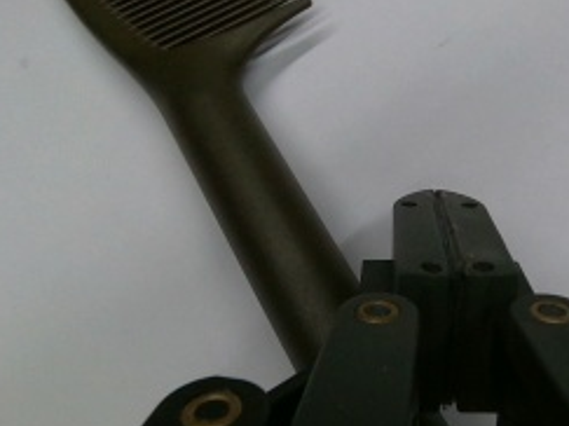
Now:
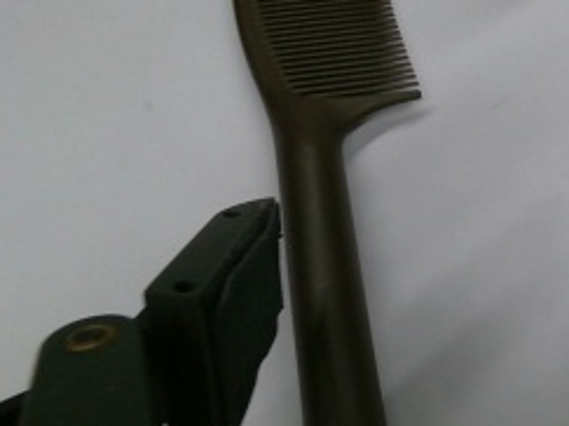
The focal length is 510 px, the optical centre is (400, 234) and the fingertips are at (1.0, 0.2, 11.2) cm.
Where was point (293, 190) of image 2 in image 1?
[202, 150]
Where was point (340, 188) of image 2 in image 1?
[256, 132]
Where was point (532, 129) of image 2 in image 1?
[484, 69]
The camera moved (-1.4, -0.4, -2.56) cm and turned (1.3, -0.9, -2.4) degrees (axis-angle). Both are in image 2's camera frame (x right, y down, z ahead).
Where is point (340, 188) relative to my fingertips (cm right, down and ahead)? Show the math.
Match in image 1: (256, 132)
Lens distortion: small
With the camera's turn undone = (256, 132) rotated by (-1.3, 0.9, 2.4) degrees = (269, 139)
Disparity in x = 269 - 340 = -71 px
Pixels from centre = 269 - 400 = -131 px
Depth = (focal length · move right - pixels from centre · move ahead) / disparity = (510 · (-1.4) - (-131) · (-2.56)) / (-71) = (-714 - 335.36) / (-71) = -1049.36 / (-71) = 14.8 cm
Right of the camera = (x - centre x) · depth / focal length = (340 - 400) · 14.8 / 510 = -1.7 cm
Down from the camera = (y - centre y) · depth / focal length = (188 - 234) · 14.8 / 510 = -1.3 cm
From the fingertips = (right, down, depth) - fingertips = (-1.7, -1.3, 14.8) - (1.0, 0.2, 11.2) = (-2.7, -1.5, 3.6) cm
Between the fingers? no
